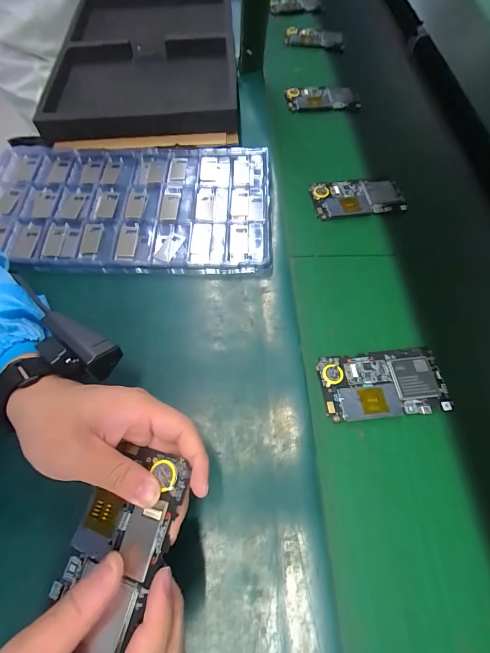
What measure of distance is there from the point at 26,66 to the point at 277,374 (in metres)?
1.010

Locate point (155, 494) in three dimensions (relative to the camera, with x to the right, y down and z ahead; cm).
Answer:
(-6.1, 11.2, 21.6)

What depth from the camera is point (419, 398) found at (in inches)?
13.16

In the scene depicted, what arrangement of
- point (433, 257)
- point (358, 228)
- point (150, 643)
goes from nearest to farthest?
1. point (150, 643)
2. point (358, 228)
3. point (433, 257)

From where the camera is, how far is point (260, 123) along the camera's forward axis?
54.7 cm

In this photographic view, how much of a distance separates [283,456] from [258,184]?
0.342m

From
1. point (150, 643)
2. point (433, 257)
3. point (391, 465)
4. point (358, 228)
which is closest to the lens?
point (150, 643)

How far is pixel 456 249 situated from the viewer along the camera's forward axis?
60.2 cm

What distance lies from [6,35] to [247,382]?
1.061 m

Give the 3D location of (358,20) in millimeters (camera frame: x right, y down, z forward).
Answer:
(272, -742, 764)

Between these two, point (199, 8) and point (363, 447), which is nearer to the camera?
point (363, 447)

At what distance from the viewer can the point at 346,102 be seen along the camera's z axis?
54.2 centimetres

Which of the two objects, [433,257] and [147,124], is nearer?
[147,124]

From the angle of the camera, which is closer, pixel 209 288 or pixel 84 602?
pixel 84 602

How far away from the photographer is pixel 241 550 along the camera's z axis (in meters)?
0.276

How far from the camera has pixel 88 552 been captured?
0.700 feet

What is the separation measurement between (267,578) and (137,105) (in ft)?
2.319

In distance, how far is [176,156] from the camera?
1.513 ft

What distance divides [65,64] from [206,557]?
76.2 centimetres

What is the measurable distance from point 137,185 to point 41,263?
16.7 centimetres

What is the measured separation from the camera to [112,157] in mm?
460

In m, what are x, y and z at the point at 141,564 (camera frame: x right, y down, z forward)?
(-0.069, 0.157, 0.215)

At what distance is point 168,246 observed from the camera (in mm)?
396
